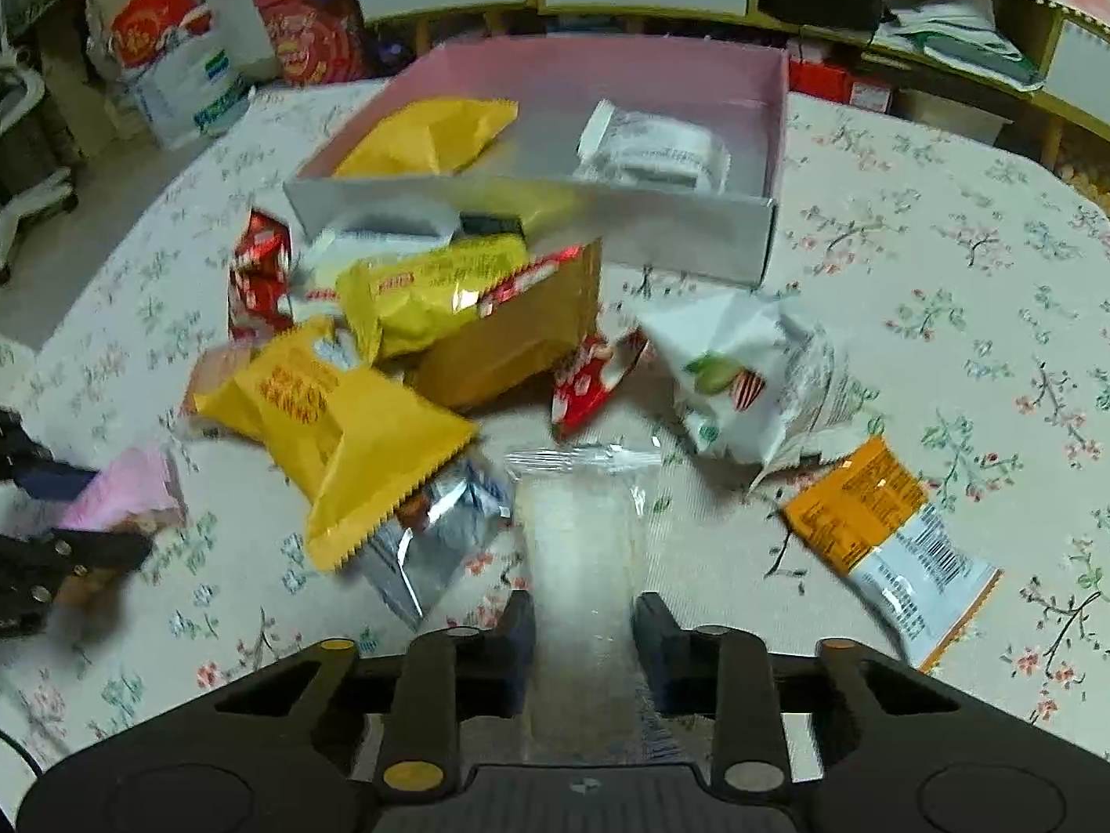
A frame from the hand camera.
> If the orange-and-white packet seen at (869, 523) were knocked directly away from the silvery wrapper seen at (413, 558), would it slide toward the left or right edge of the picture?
Right.
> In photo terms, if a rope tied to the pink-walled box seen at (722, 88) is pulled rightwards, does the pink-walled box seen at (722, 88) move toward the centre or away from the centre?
Away from the centre.
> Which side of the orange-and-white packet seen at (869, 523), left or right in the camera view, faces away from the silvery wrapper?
Right.
